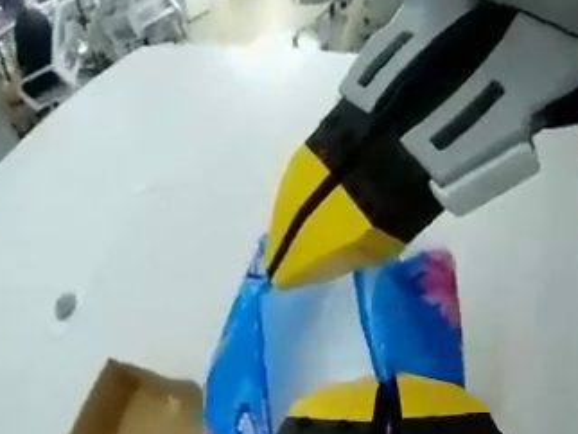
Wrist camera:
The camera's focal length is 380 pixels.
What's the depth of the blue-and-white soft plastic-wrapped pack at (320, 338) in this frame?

The camera sees the blue-and-white soft plastic-wrapped pack at (320, 338) at a depth of 12.7 centimeters.

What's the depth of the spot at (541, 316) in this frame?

The camera sees the spot at (541, 316) at a depth of 30.6 centimeters.

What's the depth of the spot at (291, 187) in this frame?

The camera sees the spot at (291, 187) at a depth of 13.7 centimeters.

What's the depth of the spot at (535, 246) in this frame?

The camera sees the spot at (535, 246) at a depth of 36.1 centimeters.

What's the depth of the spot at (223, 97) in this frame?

The camera sees the spot at (223, 97) at a depth of 69.6 centimeters.

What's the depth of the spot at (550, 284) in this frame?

The camera sees the spot at (550, 284) at a depth of 32.7 centimeters.

